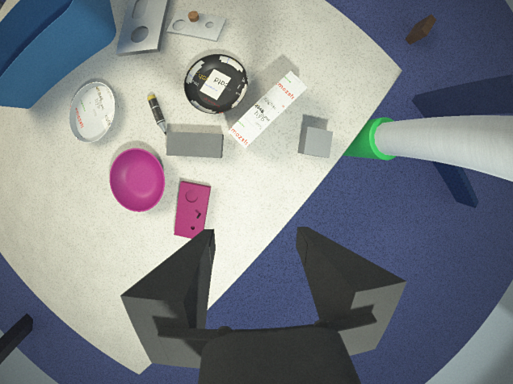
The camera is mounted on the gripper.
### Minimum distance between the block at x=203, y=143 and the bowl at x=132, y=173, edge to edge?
0.019 m

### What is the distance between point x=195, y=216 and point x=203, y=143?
0.140 m

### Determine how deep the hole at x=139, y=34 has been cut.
0.011 m

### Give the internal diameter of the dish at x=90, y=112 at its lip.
0.127 m

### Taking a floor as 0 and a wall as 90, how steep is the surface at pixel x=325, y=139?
0°

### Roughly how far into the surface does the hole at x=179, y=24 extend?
0.006 m

